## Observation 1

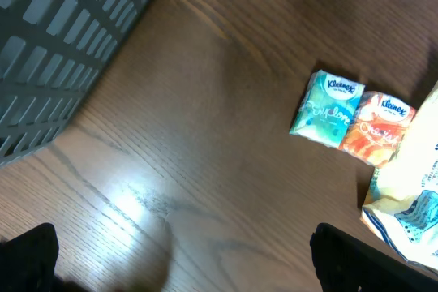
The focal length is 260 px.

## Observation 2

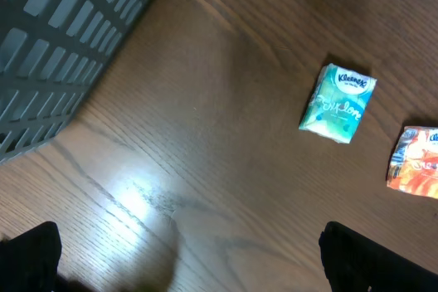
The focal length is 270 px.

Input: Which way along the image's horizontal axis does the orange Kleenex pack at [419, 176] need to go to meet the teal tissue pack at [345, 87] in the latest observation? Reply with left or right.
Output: left
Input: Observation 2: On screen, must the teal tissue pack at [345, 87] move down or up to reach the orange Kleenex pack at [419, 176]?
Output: down
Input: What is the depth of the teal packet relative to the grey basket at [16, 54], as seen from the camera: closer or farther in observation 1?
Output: farther
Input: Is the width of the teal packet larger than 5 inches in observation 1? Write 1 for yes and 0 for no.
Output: 0
